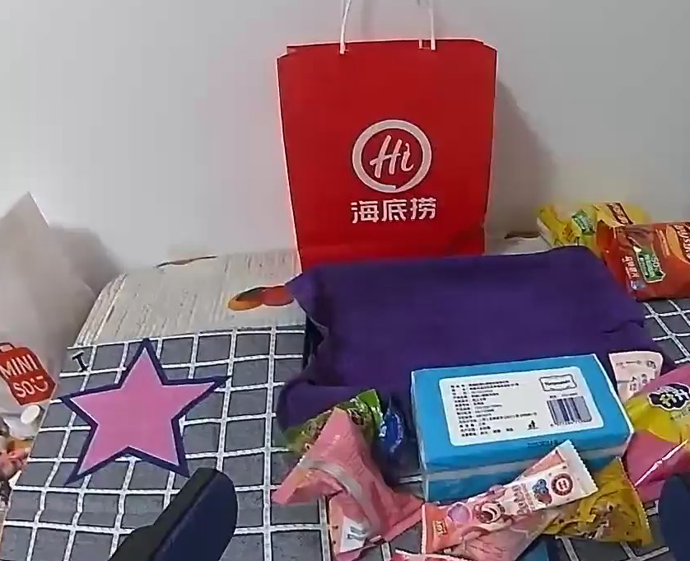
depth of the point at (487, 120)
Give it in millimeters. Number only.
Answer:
513
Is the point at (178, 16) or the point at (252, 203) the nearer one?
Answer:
point at (178, 16)
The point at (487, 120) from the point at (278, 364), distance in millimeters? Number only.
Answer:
334
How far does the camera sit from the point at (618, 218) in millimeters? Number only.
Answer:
609
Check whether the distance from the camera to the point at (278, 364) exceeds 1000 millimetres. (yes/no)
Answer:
No.
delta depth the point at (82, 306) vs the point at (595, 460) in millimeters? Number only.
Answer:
312
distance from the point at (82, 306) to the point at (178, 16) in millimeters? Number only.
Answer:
393
